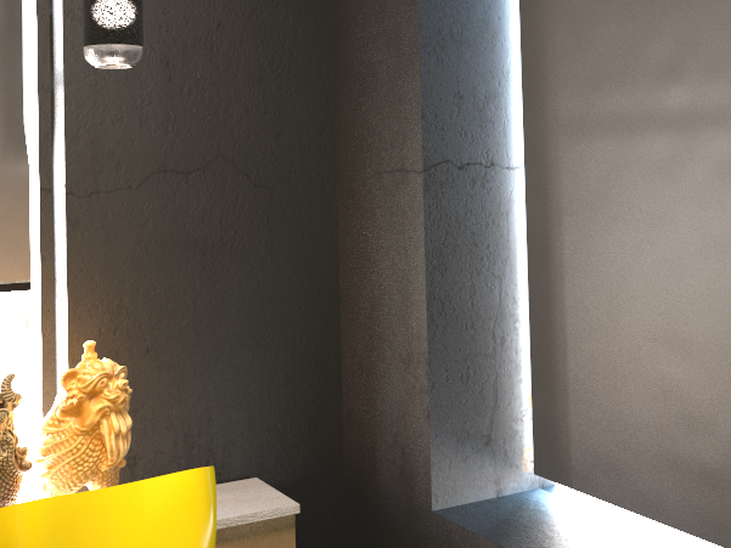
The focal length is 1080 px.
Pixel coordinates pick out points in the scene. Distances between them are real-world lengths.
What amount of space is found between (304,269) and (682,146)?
67.0 inches

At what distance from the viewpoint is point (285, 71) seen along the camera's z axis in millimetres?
4301

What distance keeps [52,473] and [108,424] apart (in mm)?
239

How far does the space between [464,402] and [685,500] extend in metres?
0.87

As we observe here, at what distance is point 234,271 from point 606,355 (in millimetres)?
1473

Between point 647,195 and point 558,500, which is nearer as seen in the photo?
point 647,195

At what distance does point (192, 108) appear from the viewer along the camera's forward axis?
163 inches

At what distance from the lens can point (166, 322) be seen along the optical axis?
4155mm

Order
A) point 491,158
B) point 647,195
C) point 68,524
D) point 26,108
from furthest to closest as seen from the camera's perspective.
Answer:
point 26,108 > point 491,158 > point 647,195 > point 68,524

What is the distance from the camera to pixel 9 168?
13.2 feet

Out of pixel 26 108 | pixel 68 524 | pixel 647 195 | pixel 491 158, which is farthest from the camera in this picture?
pixel 26 108

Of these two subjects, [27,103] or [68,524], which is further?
[27,103]

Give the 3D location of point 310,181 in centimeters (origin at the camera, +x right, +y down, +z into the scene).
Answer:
(-22, -38, 440)

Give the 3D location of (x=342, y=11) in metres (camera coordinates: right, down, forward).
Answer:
(-0.10, -1.07, 4.31)

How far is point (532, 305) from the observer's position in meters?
4.06

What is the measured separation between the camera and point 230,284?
4268 millimetres

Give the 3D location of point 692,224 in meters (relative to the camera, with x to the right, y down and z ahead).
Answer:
(1.01, -0.15, 3.30)

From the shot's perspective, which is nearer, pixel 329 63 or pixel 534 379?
pixel 534 379

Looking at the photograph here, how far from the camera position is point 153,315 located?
4.13 metres

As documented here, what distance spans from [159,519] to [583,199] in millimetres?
1742

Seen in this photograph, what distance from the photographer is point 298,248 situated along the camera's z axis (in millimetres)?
4392

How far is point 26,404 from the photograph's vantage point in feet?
14.5

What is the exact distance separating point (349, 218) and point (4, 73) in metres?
1.45
